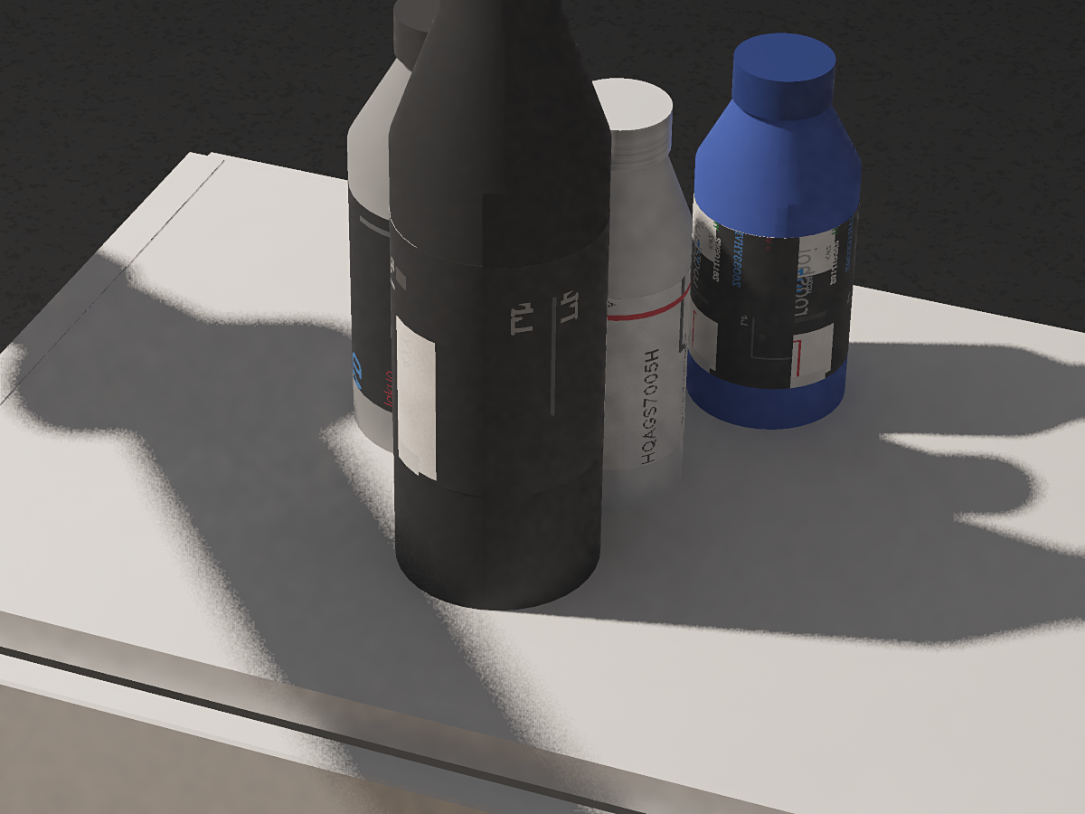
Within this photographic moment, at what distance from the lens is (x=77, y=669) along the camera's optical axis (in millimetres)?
1091

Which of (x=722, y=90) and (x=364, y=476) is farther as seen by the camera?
(x=722, y=90)

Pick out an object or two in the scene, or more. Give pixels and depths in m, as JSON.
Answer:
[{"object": "bottle", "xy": [774, 241], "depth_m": 0.989}]

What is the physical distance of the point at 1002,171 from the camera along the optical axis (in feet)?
11.026

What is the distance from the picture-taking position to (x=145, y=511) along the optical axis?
989 millimetres

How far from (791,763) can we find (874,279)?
2.316 m

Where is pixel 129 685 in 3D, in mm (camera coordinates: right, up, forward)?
(-140, -94, 1135)

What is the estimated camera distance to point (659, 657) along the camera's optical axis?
93.5 cm

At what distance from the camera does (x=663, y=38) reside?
3585 millimetres

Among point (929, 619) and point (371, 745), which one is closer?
point (929, 619)

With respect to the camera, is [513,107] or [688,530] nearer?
[513,107]

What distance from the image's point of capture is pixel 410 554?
3.139 feet

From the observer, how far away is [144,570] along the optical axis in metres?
0.965

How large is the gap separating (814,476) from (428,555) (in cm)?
13.0

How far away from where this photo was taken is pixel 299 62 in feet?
11.584

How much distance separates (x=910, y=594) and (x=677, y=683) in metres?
0.080

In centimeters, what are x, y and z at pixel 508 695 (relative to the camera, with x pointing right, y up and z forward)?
(-0.9, -7.9, 92.0)
